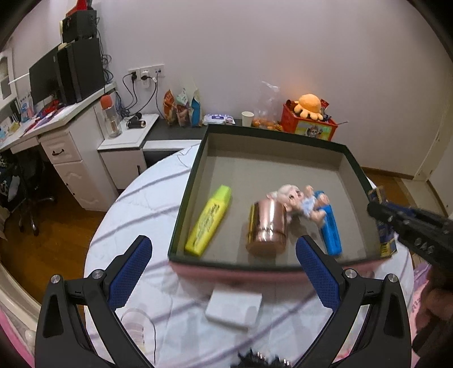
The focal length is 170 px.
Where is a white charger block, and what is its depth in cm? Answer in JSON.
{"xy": [230, 306], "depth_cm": 14.0}
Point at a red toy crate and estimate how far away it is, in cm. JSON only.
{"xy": [291, 123], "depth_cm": 91.9}
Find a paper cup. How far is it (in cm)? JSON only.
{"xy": [247, 117], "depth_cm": 99.1}
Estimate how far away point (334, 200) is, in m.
0.26
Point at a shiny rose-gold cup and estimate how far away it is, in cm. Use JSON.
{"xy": [266, 238], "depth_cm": 16.8}
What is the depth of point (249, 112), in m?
1.02
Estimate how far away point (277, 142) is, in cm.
30.0
